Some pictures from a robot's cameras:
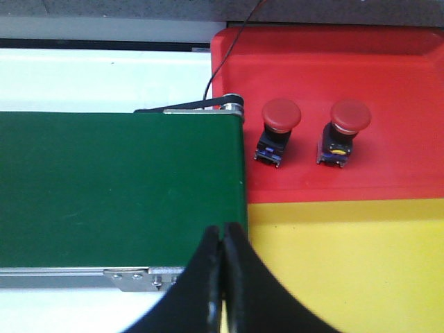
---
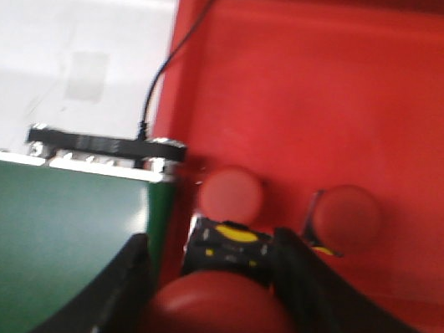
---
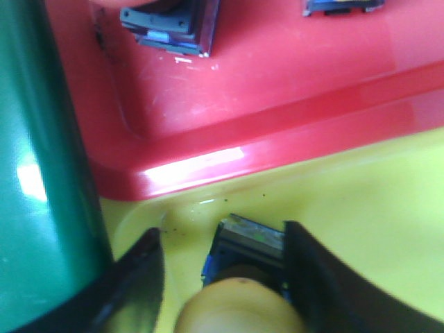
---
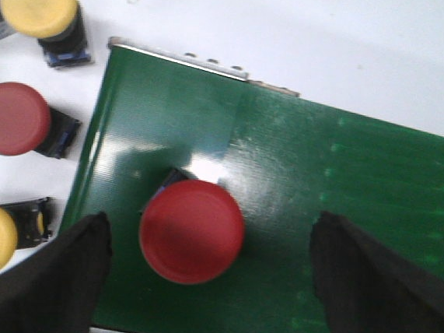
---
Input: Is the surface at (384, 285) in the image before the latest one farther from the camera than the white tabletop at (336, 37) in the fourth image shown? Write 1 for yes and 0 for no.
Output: 0
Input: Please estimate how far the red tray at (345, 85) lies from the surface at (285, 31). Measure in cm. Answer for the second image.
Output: 6.4 centimeters
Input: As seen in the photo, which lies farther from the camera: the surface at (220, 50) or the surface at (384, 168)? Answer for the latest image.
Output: The surface at (220, 50)
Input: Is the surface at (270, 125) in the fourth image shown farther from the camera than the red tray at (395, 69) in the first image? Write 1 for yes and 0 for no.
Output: 0
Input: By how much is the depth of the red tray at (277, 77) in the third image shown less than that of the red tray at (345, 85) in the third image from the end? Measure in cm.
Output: 16.0 centimeters
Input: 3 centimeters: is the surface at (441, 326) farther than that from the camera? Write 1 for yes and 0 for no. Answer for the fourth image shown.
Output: 1
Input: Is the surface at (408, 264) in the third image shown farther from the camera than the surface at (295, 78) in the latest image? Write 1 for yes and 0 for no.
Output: 0
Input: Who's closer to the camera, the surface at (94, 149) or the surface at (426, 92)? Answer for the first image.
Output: The surface at (94, 149)
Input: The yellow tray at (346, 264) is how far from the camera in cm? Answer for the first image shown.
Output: 32.9 centimeters
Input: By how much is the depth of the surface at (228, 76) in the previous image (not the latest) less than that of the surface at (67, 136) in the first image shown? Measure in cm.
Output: 15.3 centimeters
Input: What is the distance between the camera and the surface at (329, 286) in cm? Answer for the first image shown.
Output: 31.9 centimeters
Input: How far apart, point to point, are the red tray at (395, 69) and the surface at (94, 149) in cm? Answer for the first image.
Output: 40.3 centimeters
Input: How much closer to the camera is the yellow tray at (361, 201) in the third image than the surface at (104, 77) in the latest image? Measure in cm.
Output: 5.2 centimeters
